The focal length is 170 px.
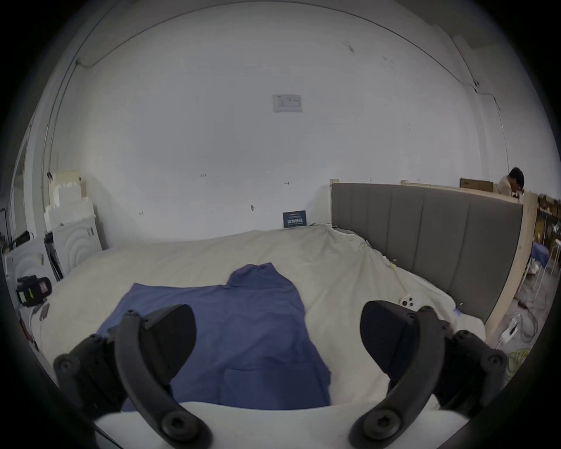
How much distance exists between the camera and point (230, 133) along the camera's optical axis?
1.062 m

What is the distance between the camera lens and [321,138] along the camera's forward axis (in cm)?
115.0

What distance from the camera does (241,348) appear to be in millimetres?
304

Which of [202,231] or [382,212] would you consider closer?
[382,212]

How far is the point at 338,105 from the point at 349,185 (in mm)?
804

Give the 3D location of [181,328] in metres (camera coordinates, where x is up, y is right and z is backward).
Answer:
(-0.055, -0.053, -0.067)

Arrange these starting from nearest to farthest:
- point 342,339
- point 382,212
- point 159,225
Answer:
point 342,339
point 382,212
point 159,225

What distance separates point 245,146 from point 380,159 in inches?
45.61

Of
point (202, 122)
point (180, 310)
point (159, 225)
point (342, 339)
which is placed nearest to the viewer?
point (180, 310)

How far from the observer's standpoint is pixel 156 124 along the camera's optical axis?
940 mm

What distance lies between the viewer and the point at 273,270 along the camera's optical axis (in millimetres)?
604

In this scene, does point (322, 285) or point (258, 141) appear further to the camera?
point (258, 141)

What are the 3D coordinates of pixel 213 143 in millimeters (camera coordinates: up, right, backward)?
(600, -496, -1063)

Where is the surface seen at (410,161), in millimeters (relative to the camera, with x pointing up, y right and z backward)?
(658, 1343, -1285)

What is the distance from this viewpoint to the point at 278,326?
0.362 meters

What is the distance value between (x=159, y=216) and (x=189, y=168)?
0.471 metres

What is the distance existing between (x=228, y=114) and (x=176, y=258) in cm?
104.8

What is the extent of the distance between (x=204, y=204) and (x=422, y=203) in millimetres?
1273

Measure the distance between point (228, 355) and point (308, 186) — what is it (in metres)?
1.159

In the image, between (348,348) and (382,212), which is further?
(382,212)

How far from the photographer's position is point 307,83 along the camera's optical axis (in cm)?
101.8

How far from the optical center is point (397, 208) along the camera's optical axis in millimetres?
508

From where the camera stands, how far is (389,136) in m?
1.200
